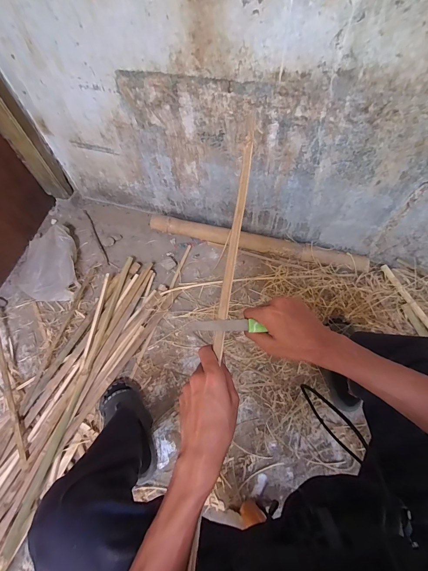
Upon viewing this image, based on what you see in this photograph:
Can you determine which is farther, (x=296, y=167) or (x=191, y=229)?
(x=191, y=229)

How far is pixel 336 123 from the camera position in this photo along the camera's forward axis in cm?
72.2

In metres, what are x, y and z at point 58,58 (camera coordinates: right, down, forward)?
(-0.422, -0.613, 0.798)

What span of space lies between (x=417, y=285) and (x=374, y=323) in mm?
248

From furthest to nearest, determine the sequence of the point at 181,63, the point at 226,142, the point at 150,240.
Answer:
the point at 150,240 > the point at 226,142 > the point at 181,63

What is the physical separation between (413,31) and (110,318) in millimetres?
1060

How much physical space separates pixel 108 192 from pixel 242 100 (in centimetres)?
75.5

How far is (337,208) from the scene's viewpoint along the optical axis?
37.90 inches

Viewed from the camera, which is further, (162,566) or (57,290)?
(57,290)

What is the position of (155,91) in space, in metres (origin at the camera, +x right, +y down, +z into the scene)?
(-0.158, -0.521, 0.793)

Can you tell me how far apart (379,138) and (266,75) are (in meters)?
0.312

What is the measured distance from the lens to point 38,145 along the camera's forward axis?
1082 mm

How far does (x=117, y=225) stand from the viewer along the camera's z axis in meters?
1.305

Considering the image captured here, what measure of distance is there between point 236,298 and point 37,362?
745 mm

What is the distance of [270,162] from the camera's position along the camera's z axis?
881 mm

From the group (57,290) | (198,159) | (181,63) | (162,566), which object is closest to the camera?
(162,566)

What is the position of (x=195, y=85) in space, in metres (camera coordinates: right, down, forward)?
(-0.046, -0.505, 0.745)

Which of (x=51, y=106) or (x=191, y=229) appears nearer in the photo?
(x=51, y=106)

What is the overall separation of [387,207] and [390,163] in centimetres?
17.2

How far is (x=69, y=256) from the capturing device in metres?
1.174

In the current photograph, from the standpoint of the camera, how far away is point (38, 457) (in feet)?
2.887

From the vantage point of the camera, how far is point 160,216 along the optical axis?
1.227 m

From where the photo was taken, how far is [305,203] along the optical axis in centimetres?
98.4
